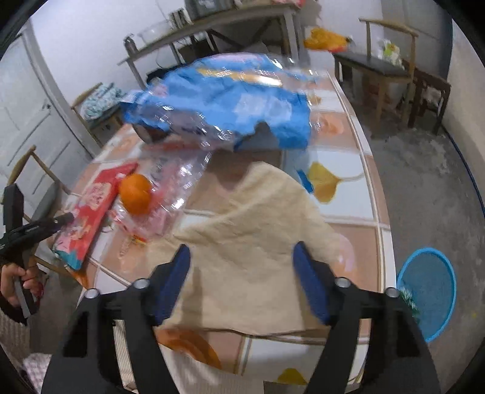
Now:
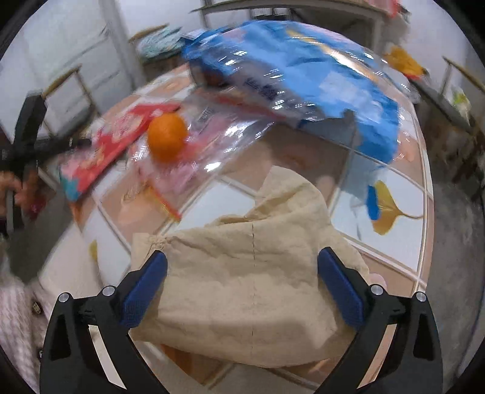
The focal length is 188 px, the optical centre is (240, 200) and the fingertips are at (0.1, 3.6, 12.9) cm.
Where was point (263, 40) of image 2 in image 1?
[182, 88]
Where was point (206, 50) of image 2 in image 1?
[144, 113]
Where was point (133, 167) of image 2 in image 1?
[119, 226]
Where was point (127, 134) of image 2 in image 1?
[102, 201]
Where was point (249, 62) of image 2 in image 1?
[176, 113]
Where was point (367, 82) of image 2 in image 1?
[273, 90]
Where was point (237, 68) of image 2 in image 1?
[171, 122]
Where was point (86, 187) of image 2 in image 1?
[84, 255]
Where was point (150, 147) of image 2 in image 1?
[126, 205]
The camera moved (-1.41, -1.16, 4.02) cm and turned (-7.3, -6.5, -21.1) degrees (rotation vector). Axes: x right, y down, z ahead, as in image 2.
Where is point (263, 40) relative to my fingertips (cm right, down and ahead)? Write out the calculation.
Same point in image 1: (182, 88)
Lens distortion: too large to triangulate
Estimated depth ≈ 13.3 cm
Right of the camera ≈ 2.3 cm
Down from the camera ≈ -15.7 cm
Offset = (right, down, depth) − fingertips = (2.3, -15.7, 13.3) − (0.1, 3.6, 12.9) = (2.2, -19.3, 0.4) cm
Between the fingers? no
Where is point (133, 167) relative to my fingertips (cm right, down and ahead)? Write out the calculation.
Same point in image 1: (119, 226)
Lens distortion: too large to triangulate
Estimated depth ≈ 19.0 cm
Right of the camera ≈ -12.4 cm
Down from the camera ≈ -3.8 cm
Offset = (right, down, depth) − fingertips = (-12.4, -3.8, 19.0) − (0.1, 3.6, 12.9) = (-12.5, -7.4, 6.1) cm
Between the fingers? no
